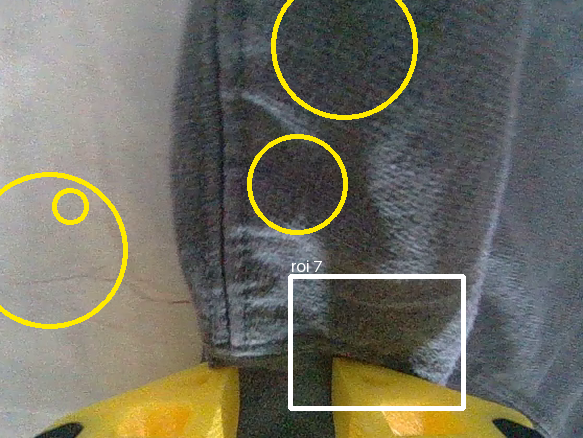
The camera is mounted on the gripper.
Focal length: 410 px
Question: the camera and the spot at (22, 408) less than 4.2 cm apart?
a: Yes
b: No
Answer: b

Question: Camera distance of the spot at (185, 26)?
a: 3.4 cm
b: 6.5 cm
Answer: b

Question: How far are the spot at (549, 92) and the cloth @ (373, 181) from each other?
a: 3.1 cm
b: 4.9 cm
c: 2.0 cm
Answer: b

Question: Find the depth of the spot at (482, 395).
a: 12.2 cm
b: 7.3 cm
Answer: a

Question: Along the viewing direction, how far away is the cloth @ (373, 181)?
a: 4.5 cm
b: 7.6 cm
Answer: b

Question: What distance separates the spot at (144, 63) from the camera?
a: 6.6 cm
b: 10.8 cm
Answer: a

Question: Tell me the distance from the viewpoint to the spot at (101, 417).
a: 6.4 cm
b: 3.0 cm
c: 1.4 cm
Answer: a

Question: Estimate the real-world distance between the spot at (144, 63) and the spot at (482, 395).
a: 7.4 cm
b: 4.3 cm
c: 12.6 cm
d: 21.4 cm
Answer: c

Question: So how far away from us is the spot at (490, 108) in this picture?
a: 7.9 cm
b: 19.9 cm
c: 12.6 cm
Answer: a

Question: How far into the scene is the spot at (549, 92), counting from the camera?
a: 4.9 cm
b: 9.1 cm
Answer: b

